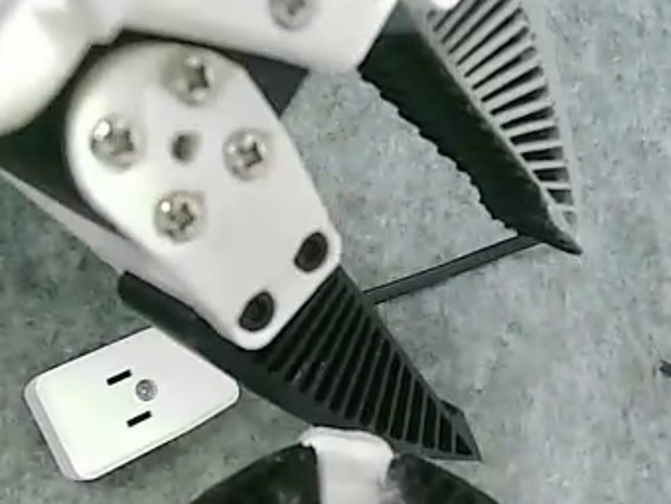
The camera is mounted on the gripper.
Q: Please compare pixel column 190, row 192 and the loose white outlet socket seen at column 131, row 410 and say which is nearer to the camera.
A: Pixel column 190, row 192.
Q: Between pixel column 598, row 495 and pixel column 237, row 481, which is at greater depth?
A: Pixel column 598, row 495.
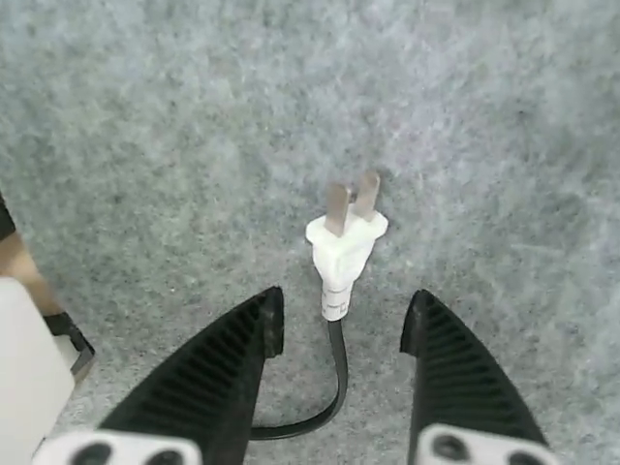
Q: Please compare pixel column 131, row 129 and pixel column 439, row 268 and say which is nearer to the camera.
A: Pixel column 131, row 129.
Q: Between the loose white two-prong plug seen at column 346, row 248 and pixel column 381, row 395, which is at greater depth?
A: Pixel column 381, row 395.
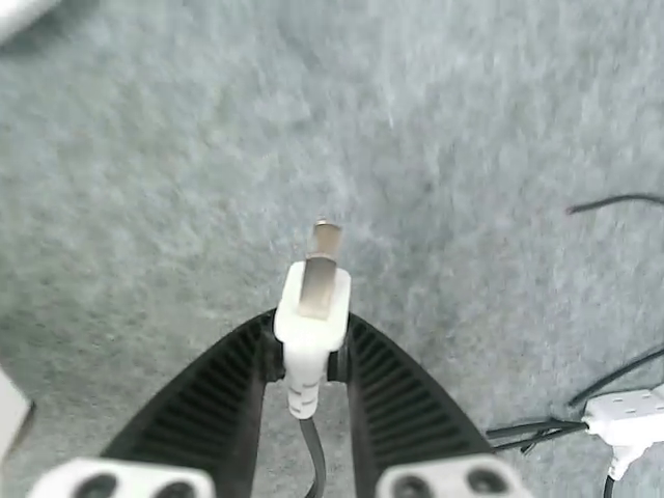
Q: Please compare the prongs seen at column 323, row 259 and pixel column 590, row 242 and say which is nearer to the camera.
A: The prongs seen at column 323, row 259.
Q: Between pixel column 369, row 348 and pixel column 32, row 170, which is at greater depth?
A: Pixel column 32, row 170.
